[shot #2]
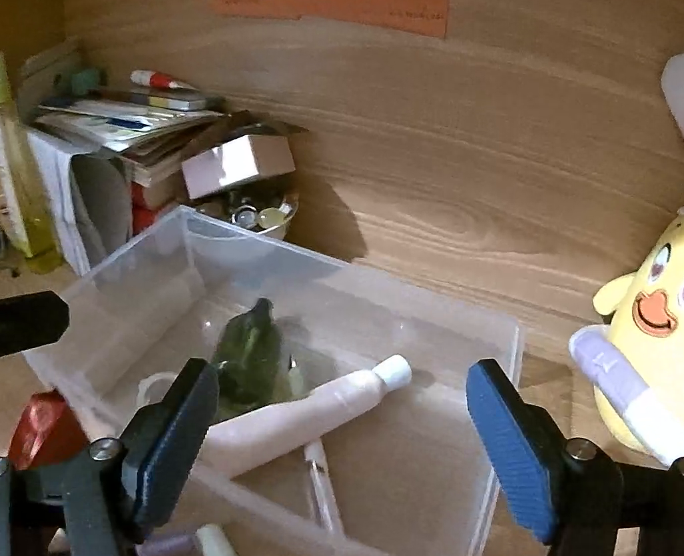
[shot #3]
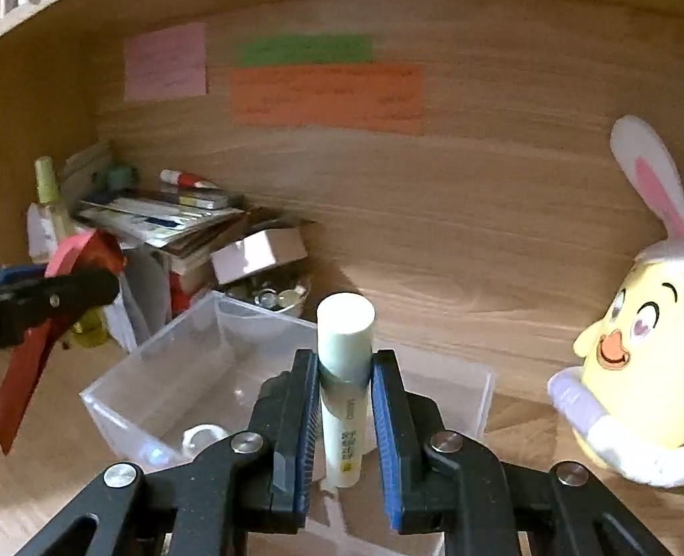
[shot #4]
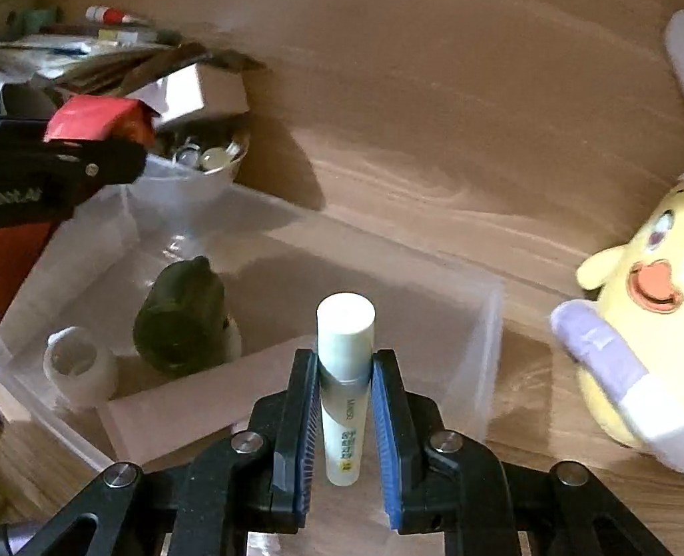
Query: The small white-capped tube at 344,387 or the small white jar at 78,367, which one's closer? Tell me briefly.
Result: Closer: the small white-capped tube
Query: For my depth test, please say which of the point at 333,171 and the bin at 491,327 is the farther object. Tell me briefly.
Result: Probably the point at 333,171.
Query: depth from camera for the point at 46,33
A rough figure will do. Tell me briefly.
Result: Close to 247 mm.
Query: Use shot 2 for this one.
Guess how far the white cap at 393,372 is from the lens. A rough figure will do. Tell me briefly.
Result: Roughly 261 mm from the viewpoint.
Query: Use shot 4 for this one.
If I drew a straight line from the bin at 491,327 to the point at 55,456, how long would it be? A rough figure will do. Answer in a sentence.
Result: The distance is about 224 mm.
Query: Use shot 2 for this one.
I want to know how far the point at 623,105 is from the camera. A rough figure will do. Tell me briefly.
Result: About 231 mm from the camera.
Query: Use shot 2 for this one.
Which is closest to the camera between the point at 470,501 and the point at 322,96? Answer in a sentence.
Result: That would be the point at 470,501.
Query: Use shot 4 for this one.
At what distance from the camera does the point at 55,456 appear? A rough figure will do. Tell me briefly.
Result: Looks like 157 mm.
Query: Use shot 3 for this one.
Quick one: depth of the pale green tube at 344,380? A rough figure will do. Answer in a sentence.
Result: It's about 116 mm away.
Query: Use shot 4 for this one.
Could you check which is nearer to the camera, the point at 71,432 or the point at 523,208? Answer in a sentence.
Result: The point at 71,432 is in front.
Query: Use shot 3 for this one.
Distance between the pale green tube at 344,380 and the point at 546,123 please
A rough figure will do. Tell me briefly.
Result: Somewhere around 291 mm.
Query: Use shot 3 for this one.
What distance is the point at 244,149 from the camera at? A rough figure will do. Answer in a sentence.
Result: I'd say 425 mm.
